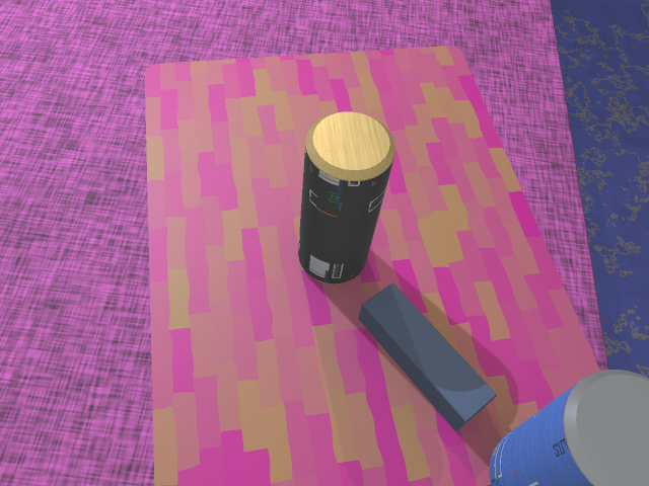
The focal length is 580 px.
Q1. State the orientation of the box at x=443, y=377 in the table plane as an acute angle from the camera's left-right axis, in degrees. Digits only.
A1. 52

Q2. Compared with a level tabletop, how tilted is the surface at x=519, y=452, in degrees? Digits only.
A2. 90

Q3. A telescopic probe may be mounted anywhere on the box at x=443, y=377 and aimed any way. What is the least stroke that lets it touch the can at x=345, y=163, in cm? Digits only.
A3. 2.6

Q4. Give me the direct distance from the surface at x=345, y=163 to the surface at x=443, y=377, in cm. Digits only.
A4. 15.7

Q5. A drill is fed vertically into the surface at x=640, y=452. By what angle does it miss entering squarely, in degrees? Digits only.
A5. 0

